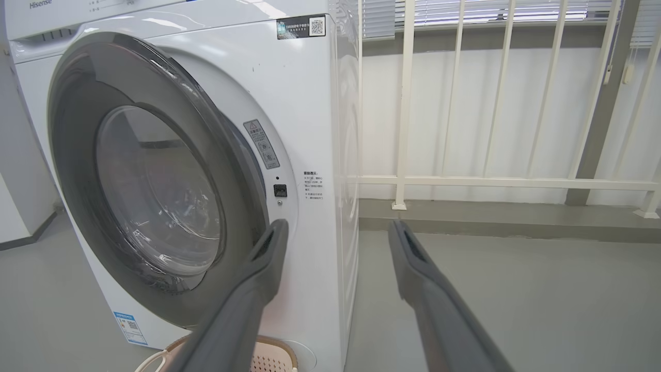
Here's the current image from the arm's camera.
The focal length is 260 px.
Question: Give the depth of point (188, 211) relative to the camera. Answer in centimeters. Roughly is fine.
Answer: It's roughly 53 centimeters from the lens.

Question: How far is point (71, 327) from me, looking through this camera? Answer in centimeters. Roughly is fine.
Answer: About 78 centimeters.

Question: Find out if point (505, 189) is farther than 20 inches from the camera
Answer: Yes.

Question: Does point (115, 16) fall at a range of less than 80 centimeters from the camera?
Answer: Yes.

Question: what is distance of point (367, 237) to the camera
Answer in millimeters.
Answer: About 1221 millimeters from the camera.

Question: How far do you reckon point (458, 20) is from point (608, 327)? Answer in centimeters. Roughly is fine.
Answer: About 126 centimeters.

